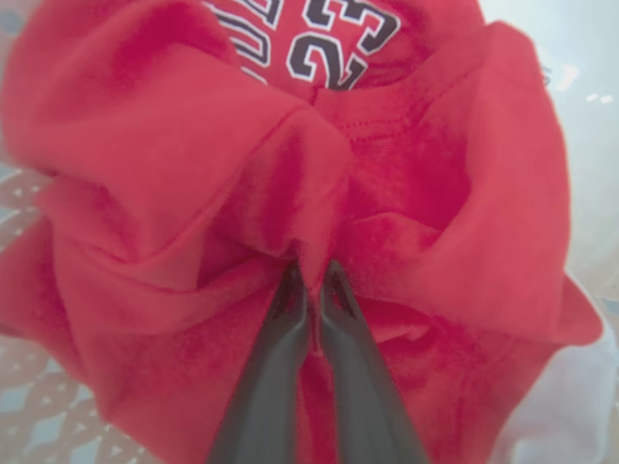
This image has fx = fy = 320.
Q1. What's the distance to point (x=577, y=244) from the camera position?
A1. Maybe 13.2 cm.

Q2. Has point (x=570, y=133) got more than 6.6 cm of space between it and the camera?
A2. yes

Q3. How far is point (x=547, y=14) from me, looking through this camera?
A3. Looks like 12.9 cm.

